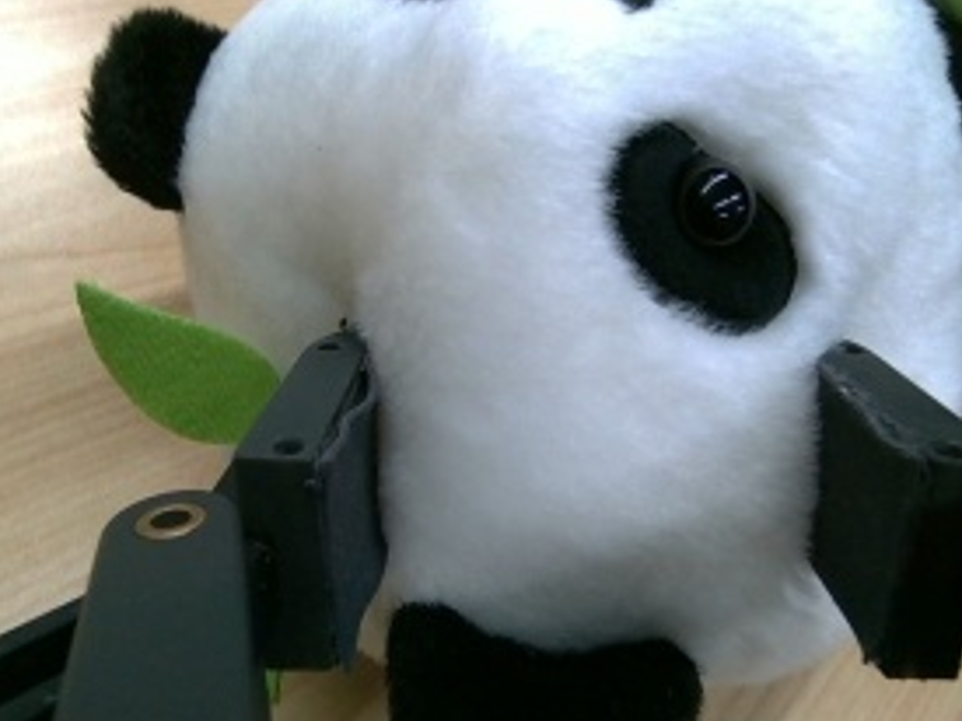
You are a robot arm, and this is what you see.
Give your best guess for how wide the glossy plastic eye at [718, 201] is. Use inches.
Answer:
Looks like 0.4 in.
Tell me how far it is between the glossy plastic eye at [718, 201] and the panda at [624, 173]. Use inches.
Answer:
About 0.5 in apart.
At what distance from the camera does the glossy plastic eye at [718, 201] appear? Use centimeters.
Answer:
Approximately 9.5 cm.
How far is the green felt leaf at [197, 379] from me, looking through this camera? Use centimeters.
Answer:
I'd estimate 13.4 cm.
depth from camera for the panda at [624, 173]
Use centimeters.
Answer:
It's about 9.2 cm away.
